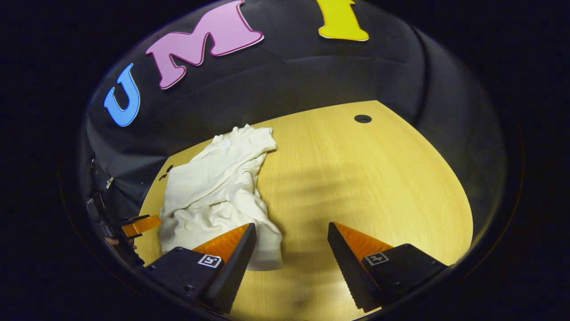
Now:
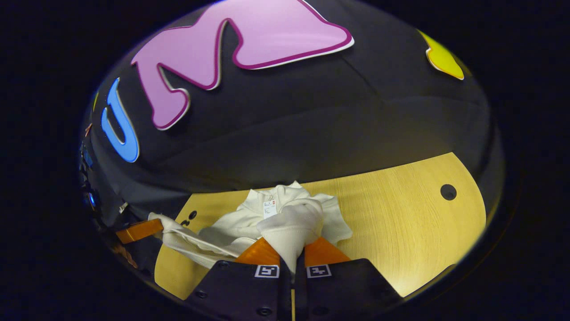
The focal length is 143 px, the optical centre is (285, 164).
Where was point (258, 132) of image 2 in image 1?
[218, 86]
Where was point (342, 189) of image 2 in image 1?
[277, 124]
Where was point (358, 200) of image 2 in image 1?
[286, 128]
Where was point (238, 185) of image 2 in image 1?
[205, 133]
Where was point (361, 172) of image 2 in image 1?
[290, 114]
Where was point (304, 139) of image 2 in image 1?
[244, 89]
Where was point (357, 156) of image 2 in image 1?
[281, 99]
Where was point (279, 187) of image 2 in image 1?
[235, 128]
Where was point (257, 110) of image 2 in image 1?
[218, 74]
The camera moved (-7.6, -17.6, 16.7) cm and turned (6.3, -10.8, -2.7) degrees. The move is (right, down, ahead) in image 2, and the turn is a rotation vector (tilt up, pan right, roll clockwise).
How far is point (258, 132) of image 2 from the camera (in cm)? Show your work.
In image 1: (218, 86)
Lens distortion: too large to triangulate
Depth ≈ 24.2 cm
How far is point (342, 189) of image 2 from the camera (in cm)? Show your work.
In image 1: (277, 124)
Lens distortion: too large to triangulate
Depth ≈ 33.8 cm
